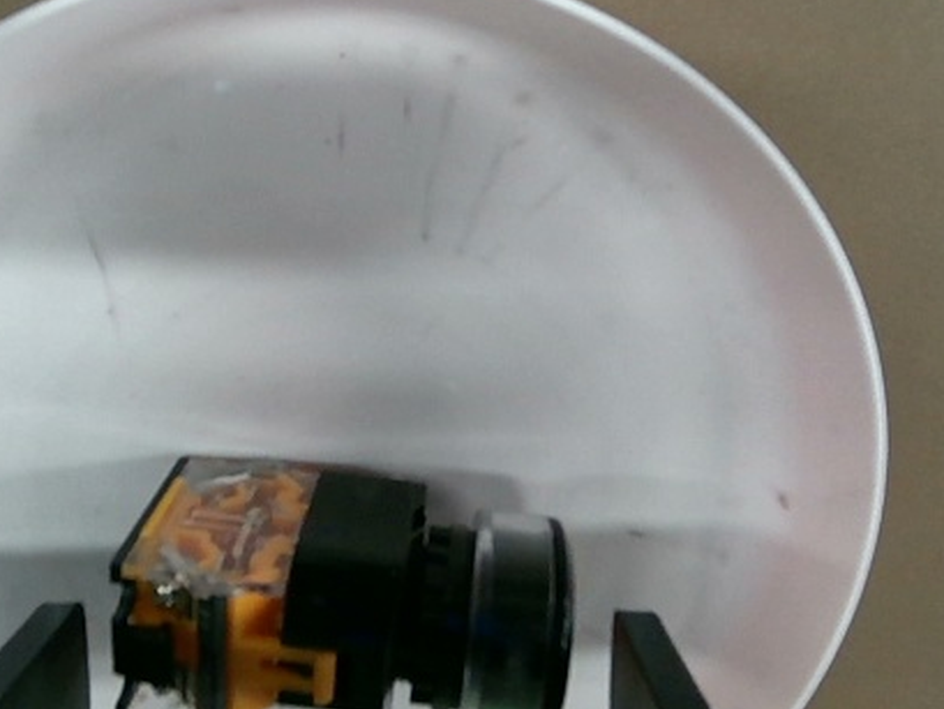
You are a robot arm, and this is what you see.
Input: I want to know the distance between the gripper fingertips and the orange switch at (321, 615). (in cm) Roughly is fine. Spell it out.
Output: four centimetres
